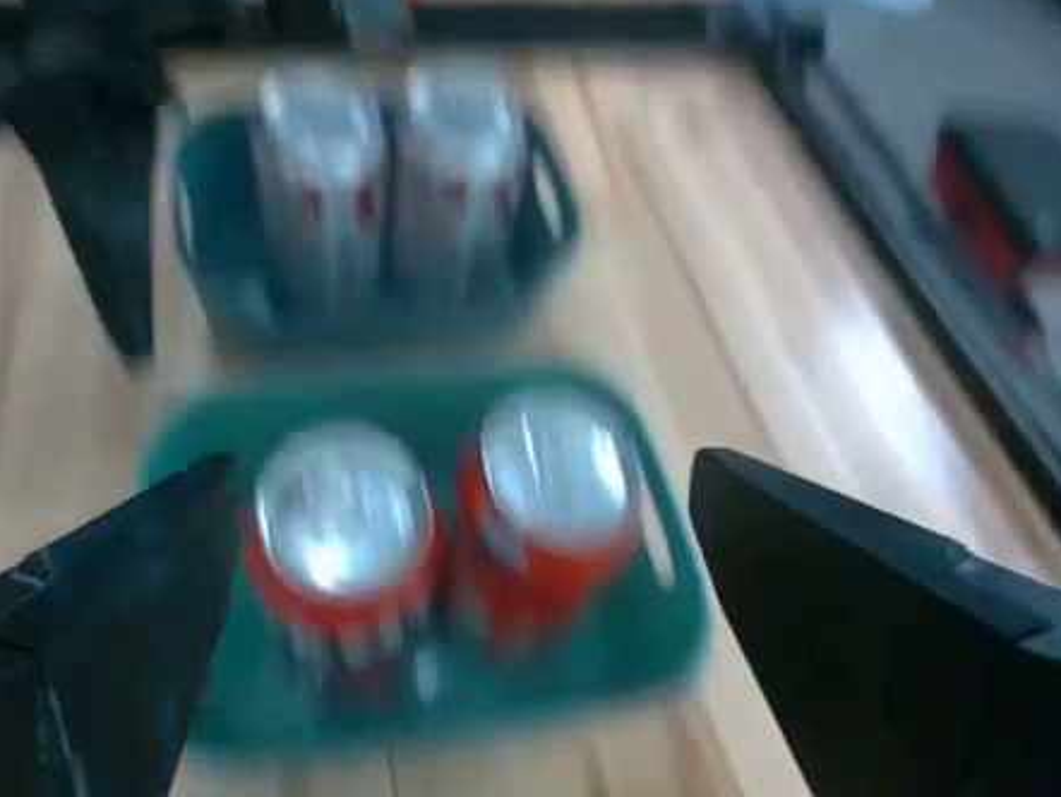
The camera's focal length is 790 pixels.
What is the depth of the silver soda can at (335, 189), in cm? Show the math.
Real span ≈ 5.9 cm
Endpoints: (260, 189), (382, 189)
Span in pixels = 382 - 260 = 122 px
Depth = focal length · real span / span in pixels = 790 · 5.9 / 122 = 38.2 cm
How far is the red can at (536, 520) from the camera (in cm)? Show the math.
Real span ≈ 5.9 cm
Endpoints: (460, 519), (640, 523)
Span in pixels = √((640 - 460)² + (523 - 519)²) = 180 px
Depth = focal length · real span / span in pixels = 790 · 5.9 / 180 = 25.9 cm
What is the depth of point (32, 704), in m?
0.057
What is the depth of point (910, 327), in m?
0.489
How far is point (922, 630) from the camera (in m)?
0.067
